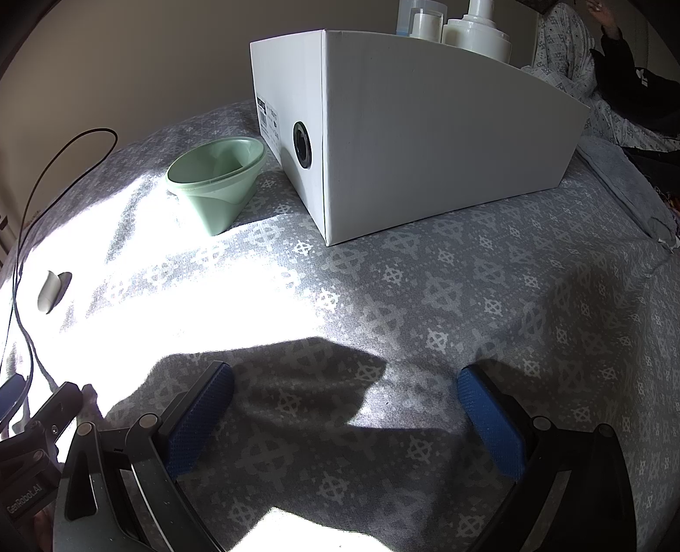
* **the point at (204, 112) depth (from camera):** 356 mm
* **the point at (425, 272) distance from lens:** 151 mm
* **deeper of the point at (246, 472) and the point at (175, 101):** the point at (175, 101)
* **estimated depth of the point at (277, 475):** 81 mm
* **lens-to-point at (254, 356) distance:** 115 mm
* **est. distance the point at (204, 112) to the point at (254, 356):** 444 mm
